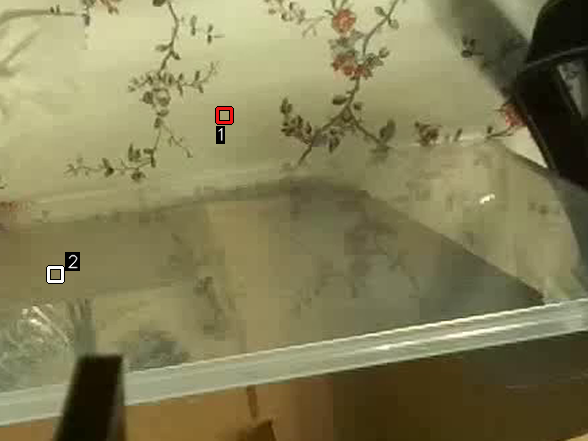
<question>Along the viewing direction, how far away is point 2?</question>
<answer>About 50.1cm.</answer>
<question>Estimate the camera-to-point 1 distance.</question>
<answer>About 60.6cm.</answer>
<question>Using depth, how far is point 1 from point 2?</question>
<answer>Around 16.1cm, point to point.</answer>
